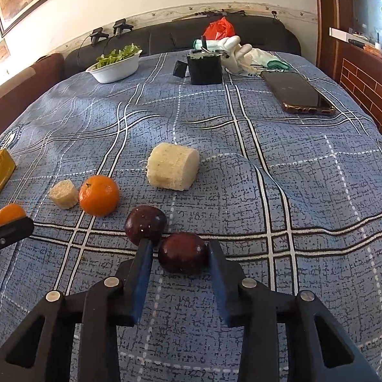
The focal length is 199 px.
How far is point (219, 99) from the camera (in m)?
0.249
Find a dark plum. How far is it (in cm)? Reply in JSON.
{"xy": [183, 252], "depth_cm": 11.0}
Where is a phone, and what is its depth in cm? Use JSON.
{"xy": [297, 97], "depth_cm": 21.0}
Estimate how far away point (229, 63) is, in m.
0.287
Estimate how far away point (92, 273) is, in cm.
13.0
